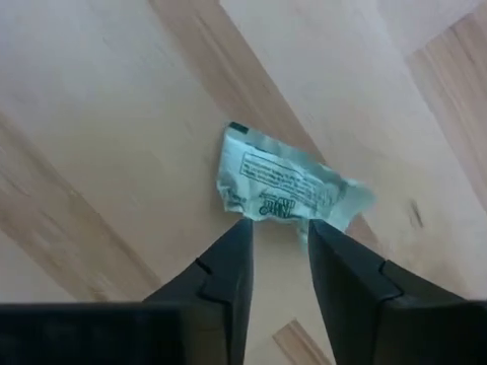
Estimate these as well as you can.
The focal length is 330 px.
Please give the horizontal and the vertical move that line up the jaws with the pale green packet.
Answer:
left by 0.004 meters / up by 0.014 meters
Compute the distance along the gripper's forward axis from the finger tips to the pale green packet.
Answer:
0.011 meters
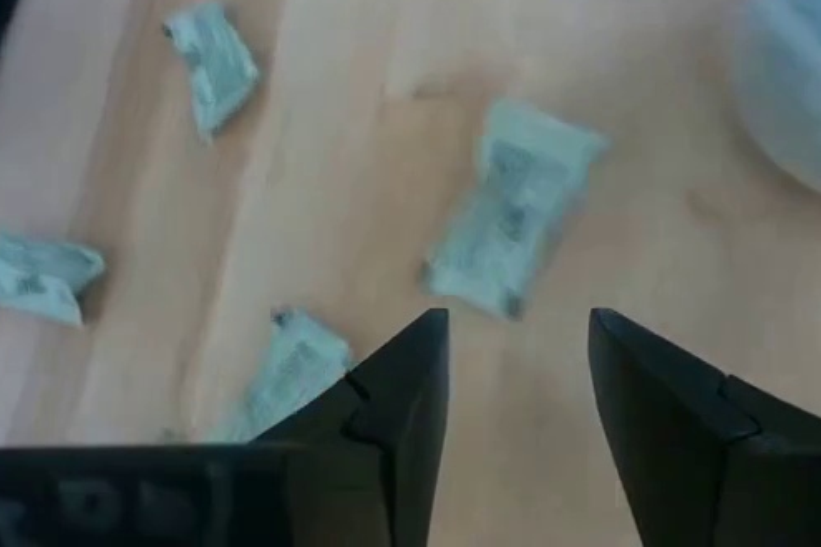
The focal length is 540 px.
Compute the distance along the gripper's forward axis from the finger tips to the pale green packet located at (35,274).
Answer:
0.074 meters
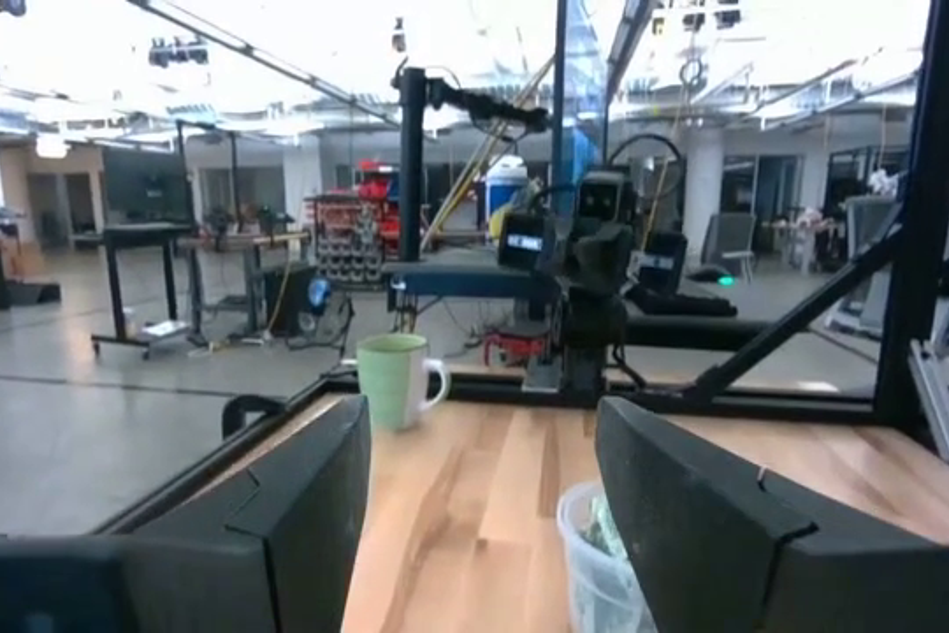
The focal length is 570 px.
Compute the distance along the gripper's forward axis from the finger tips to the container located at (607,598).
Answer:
0.143 meters
